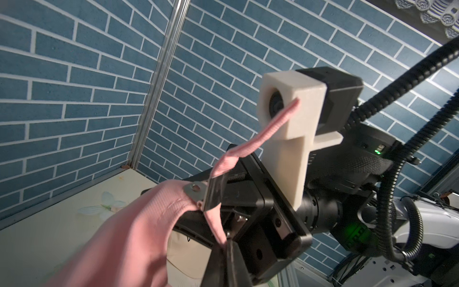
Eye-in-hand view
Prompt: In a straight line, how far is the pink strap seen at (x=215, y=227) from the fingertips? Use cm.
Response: 1.5

